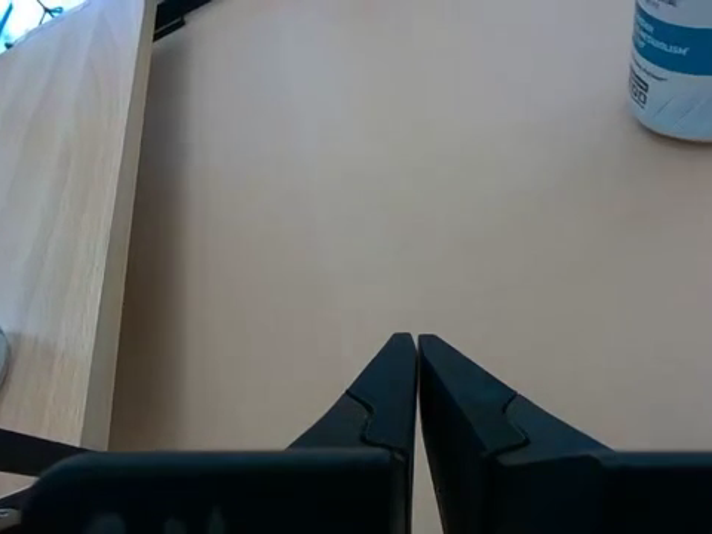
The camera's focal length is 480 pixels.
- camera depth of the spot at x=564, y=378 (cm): 15.9
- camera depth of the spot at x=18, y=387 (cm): 19.0
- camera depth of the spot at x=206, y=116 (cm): 34.6
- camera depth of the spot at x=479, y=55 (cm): 26.7
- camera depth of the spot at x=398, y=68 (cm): 29.0
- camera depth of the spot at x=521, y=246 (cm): 19.2
